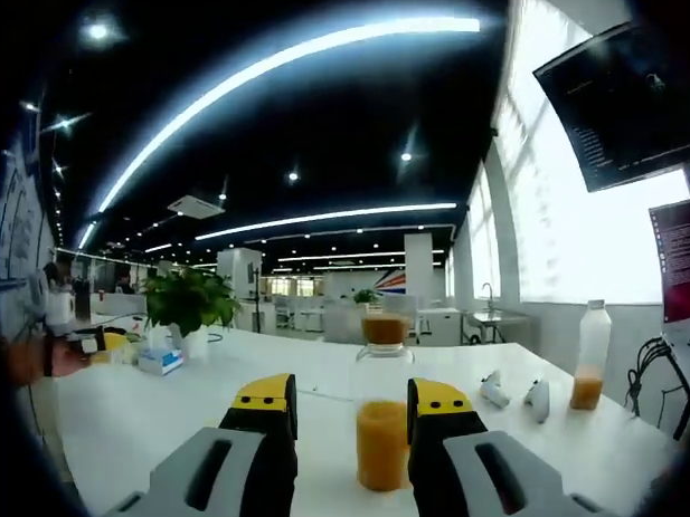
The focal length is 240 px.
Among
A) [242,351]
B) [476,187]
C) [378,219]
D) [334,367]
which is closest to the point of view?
[334,367]

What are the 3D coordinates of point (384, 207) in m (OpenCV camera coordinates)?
(0.738, -0.981, 4.395)

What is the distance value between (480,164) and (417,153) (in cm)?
101.7

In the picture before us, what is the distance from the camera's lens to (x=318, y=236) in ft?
17.343

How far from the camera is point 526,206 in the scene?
1566 mm

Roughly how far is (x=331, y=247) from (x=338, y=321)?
2917 mm

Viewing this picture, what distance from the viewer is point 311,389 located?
1.737 ft

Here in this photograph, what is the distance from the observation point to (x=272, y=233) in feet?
17.459

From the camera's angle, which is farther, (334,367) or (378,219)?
(378,219)

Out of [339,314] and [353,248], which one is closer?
[339,314]

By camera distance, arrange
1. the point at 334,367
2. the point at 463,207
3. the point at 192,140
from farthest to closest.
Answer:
the point at 463,207
the point at 192,140
the point at 334,367

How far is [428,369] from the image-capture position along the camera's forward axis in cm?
65.3

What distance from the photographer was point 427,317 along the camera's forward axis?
2899mm

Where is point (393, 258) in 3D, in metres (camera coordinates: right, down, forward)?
(1.029, -0.001, 5.009)

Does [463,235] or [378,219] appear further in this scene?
[378,219]

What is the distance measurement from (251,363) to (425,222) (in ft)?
15.323

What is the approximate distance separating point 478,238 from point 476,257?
0.317 metres

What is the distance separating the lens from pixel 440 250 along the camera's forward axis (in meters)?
5.132

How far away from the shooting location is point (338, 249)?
5.331 metres

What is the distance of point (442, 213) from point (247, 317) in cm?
441.0

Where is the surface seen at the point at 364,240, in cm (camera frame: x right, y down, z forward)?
(42.3, -39.9, 526.5)

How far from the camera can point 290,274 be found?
530.2cm

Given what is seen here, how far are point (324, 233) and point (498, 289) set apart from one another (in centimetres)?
373.1
